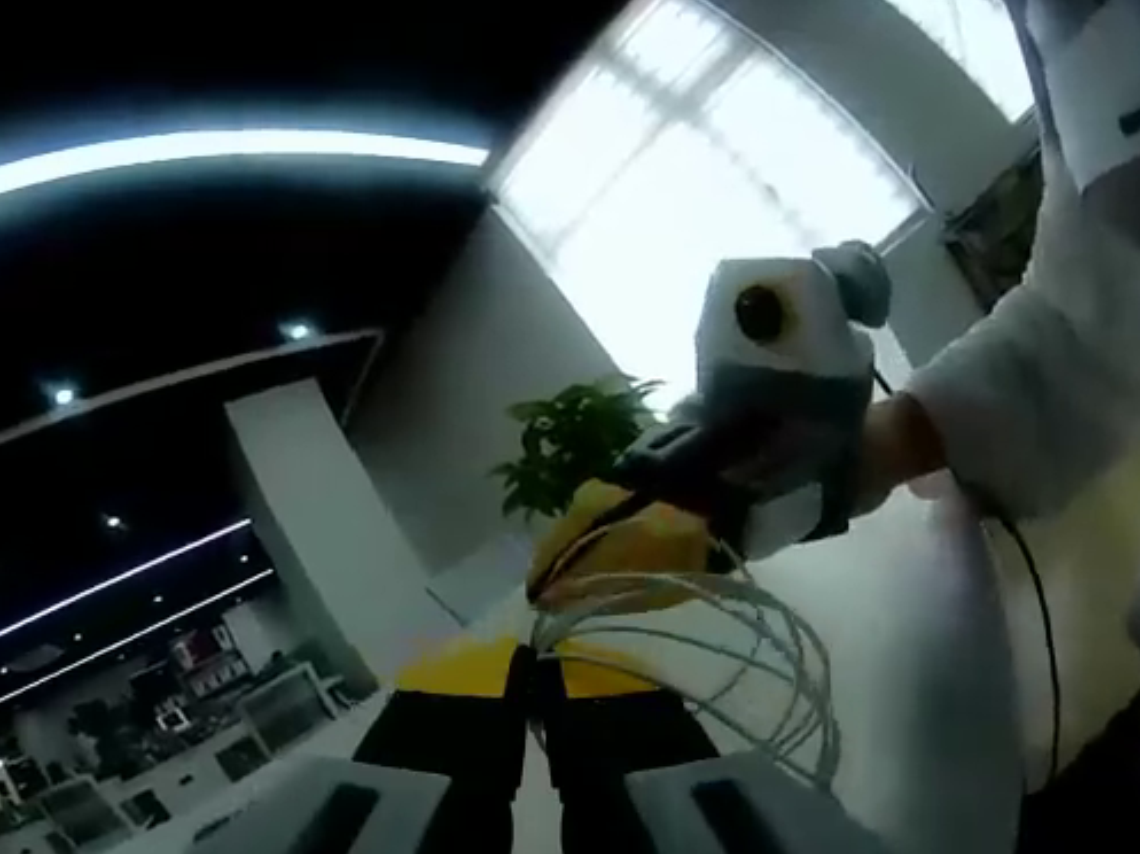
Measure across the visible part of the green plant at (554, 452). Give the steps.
Actual size: about 32.3 cm
Opposite edges: (493, 473), (648, 422)
Apparent size = sqrt((648 - 493)^2 + (473 - 422)^2) = 163 px
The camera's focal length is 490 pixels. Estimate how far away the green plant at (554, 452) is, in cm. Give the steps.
Distance = focal length * actual size / apparent size = 490 * 32.3 / 163 = 97.1 cm
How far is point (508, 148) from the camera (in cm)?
236.9
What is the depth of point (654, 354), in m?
2.268
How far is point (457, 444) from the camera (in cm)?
332.7
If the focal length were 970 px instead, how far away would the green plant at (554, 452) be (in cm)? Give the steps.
Distance = focal length * actual size / apparent size = 970 * 32.3 / 163 = 192.2 cm
